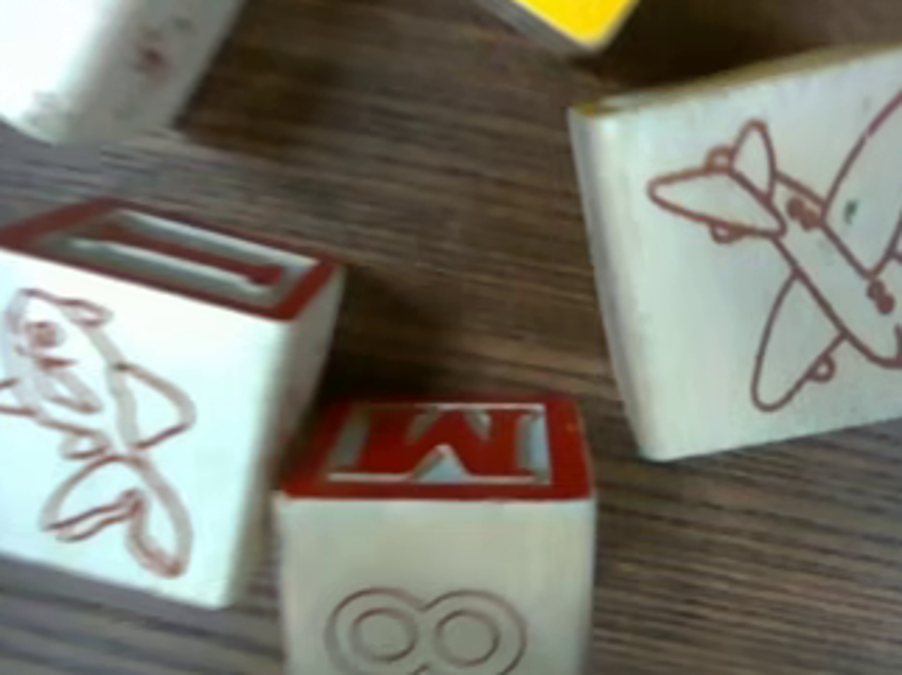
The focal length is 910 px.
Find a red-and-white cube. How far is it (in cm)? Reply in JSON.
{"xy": [438, 497], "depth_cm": 8.3}
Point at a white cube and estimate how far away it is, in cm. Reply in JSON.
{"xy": [144, 323], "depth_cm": 7.8}
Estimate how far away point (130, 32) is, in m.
0.07
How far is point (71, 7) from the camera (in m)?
0.07
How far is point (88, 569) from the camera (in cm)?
8.7
